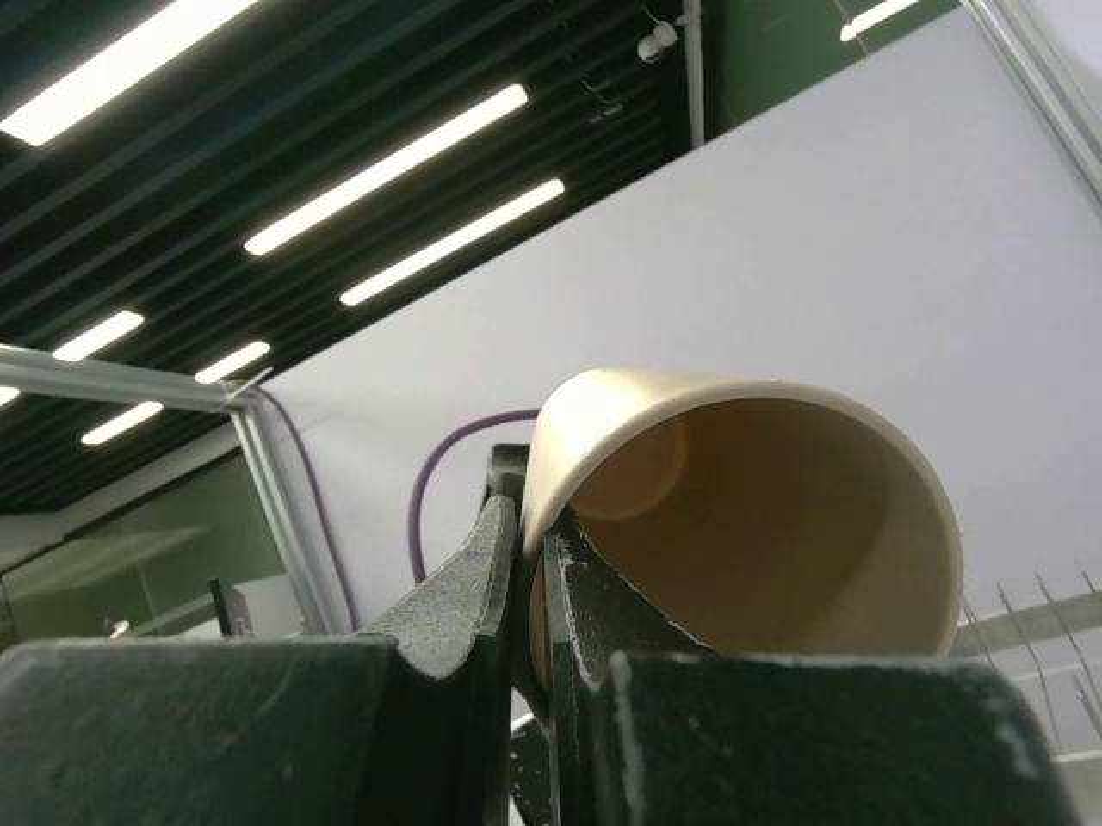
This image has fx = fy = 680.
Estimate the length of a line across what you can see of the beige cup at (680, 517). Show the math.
Physical size ≈ 7.8 cm
Edges: (524, 530), (946, 497)
Apparent size = sqrt((946 - 524)^2 + (530 - 497)^2) = 423 px
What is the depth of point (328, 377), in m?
0.914
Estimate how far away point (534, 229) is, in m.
3.321
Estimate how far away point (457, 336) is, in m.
0.871
